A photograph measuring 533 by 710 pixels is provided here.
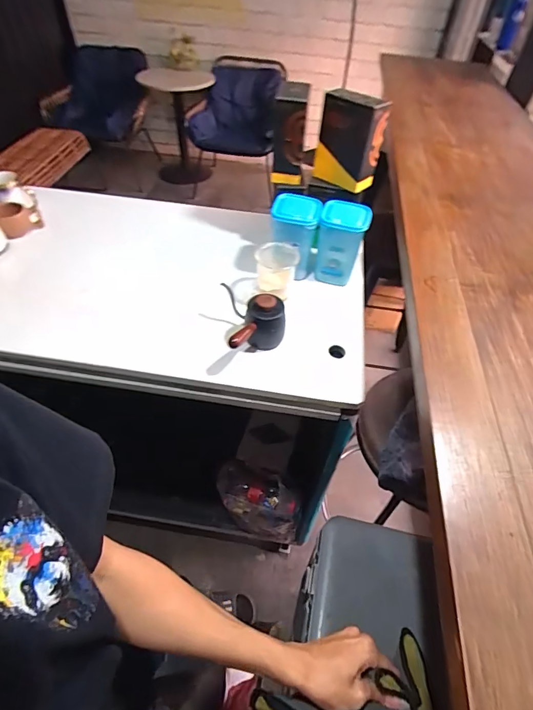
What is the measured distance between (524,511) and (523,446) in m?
0.07

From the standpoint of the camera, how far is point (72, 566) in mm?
289

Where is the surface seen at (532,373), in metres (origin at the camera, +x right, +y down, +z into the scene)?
(0.342, 0.023, 0.506)

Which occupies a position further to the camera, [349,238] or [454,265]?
[349,238]

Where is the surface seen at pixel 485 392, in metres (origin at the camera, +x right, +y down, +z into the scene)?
(0.266, 0.045, 0.478)

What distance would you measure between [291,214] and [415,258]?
10.23 inches

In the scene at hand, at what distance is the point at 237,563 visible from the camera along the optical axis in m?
1.29

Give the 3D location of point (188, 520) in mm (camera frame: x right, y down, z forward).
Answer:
(-238, 507, 1206)

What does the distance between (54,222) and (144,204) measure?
0.752 feet

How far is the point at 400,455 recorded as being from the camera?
0.73m

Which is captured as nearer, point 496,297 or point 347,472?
point 496,297

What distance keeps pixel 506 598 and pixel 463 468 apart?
0.12 m

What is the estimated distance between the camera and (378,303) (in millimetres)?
1705

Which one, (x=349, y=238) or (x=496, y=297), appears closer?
(x=496, y=297)

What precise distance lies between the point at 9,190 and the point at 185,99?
6.372 ft

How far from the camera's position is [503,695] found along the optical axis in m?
0.29

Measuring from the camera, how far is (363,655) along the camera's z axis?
41.1cm

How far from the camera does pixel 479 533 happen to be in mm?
372

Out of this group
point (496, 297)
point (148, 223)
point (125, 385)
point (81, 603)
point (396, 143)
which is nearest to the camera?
point (81, 603)

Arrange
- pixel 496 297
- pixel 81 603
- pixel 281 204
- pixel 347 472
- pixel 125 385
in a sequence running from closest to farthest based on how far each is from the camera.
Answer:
1. pixel 81 603
2. pixel 496 297
3. pixel 125 385
4. pixel 281 204
5. pixel 347 472

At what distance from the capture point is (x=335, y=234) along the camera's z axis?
778 millimetres

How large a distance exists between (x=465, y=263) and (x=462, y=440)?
1.139 feet

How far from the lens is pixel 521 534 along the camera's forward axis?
370 millimetres
